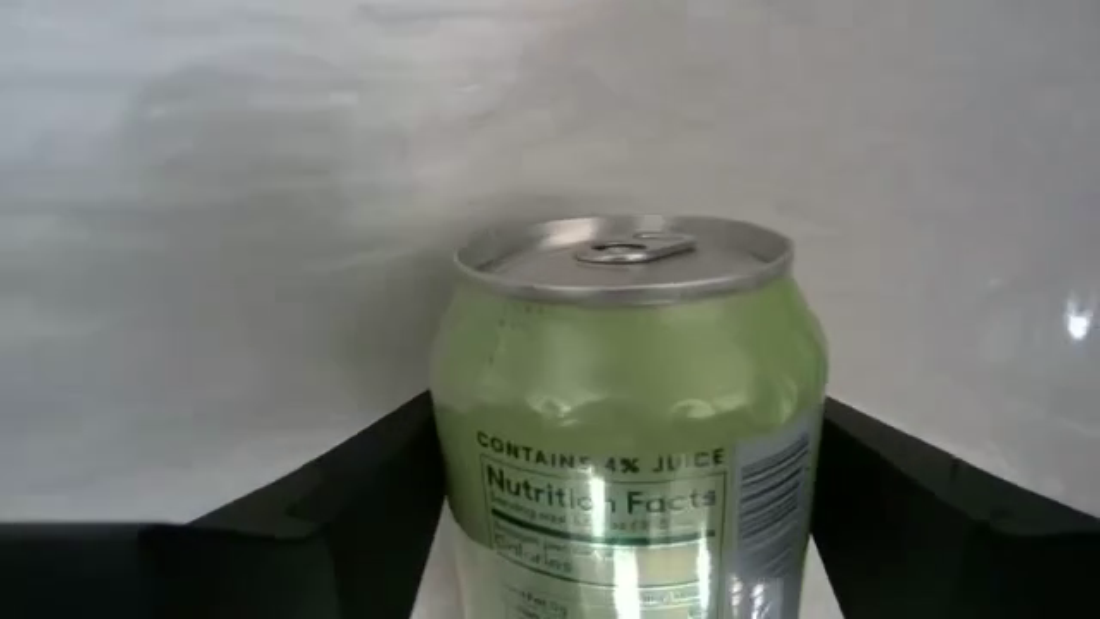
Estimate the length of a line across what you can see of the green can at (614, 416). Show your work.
Actual size ≈ 5.5 cm
Opposite edges: (437, 416), (820, 416)
Size in pixels = 820 - 437 = 383 px
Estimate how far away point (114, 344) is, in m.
0.093
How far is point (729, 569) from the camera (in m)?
0.074
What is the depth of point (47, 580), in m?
0.036
